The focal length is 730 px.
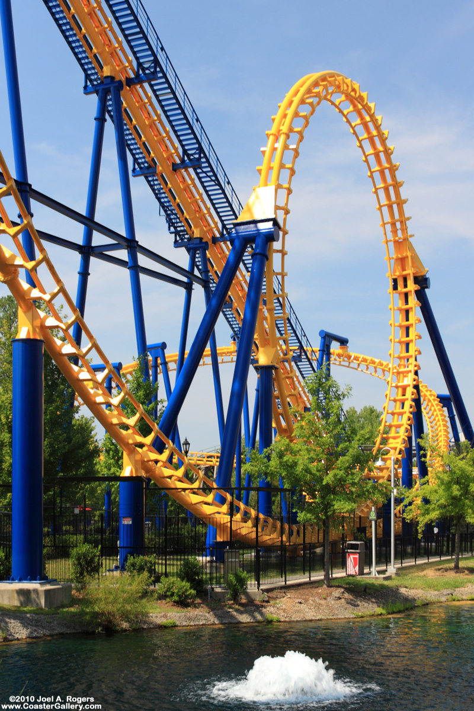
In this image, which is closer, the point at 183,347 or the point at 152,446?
the point at 152,446

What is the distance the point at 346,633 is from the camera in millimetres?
15773

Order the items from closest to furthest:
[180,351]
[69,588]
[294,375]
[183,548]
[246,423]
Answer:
[69,588], [183,548], [180,351], [294,375], [246,423]

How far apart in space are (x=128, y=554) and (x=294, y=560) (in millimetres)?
7066

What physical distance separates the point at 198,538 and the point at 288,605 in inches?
353

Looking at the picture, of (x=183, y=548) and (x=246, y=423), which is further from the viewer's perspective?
(x=246, y=423)

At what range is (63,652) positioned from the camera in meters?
13.2

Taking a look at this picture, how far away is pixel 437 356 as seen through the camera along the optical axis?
123 feet

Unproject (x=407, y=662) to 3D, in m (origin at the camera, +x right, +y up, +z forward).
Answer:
(3.05, -5.49, 13.14)

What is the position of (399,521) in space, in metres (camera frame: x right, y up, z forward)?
(7.56, -7.70, 34.16)

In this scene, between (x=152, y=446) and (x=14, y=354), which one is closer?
(x=14, y=354)

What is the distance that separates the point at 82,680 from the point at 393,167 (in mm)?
29716

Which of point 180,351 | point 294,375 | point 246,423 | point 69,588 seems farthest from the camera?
point 246,423

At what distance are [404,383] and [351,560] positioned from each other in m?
13.3

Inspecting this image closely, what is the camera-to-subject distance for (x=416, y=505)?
2883 centimetres

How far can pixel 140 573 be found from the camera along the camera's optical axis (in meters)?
17.8

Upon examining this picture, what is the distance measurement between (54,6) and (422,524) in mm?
21781

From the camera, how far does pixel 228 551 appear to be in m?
18.9

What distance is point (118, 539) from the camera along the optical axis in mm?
24891

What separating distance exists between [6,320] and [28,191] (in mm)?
17655

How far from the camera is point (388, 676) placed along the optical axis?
12180 millimetres

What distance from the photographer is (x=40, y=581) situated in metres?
15.5

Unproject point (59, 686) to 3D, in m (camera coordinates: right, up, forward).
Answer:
(-2.68, -5.01, 11.11)
